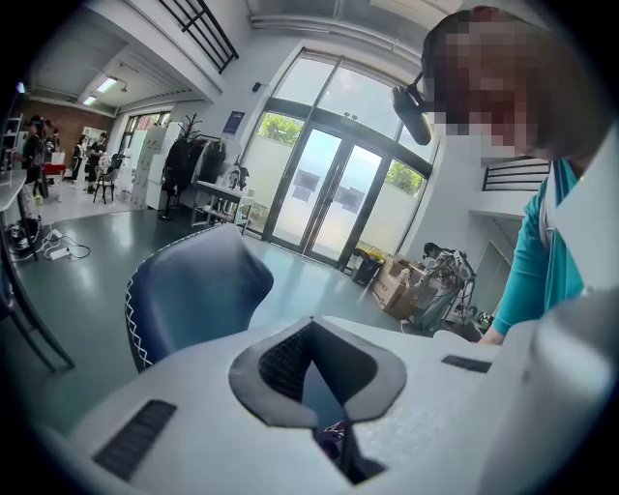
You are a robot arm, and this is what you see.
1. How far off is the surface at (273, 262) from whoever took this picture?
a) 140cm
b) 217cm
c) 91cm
b
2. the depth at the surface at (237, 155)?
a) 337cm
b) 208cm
b
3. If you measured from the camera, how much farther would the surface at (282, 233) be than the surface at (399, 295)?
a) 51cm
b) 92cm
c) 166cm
b
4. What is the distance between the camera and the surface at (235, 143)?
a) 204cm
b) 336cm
a
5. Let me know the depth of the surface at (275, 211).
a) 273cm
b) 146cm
a
